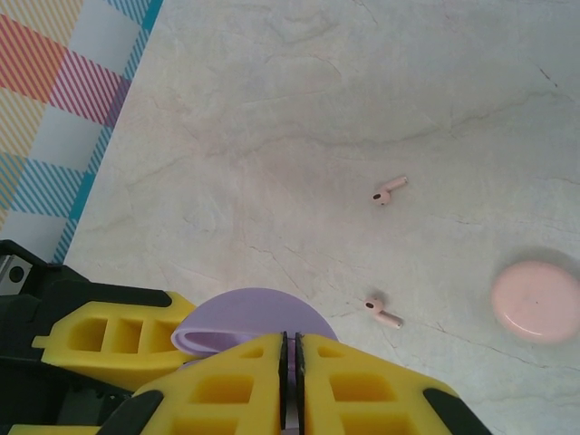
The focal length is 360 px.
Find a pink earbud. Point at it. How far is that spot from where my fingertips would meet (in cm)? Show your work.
Where the fingertips would meet: pixel (291, 352), depth ≈ 9.3 cm
Pink earbud: pixel (381, 198), depth ≈ 28.5 cm
Forward = object depth − fingertip depth = 28.5 − 9.3 = 19.2 cm
Right of the fingertips ≈ 7.6 cm
Down from the fingertips ≈ -5.1 cm
Distance = √(forward² + right² + down²) = √(19.2² + 7.6² + (-5.1)²) = 21.3 cm
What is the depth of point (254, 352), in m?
0.079
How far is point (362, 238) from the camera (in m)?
0.301
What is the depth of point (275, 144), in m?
0.369
